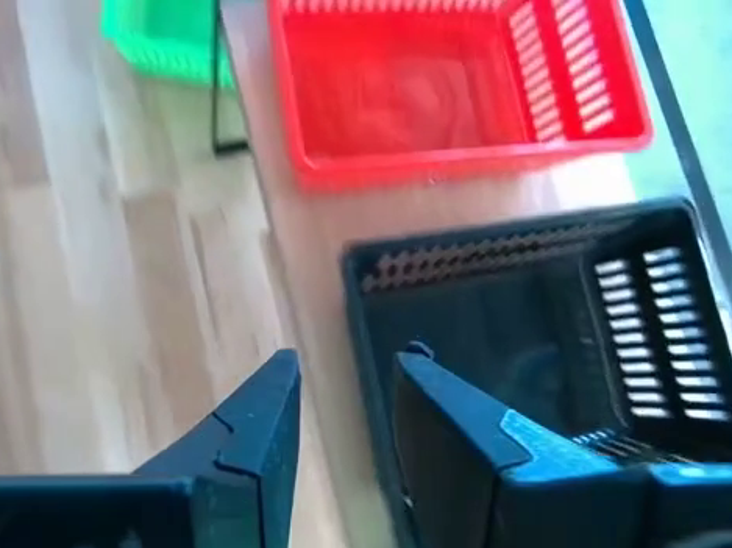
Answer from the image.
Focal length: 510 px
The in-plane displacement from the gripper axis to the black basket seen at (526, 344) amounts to 100 millimeters right and 59 millimeters down.
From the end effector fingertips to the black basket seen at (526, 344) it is 171 millimeters.
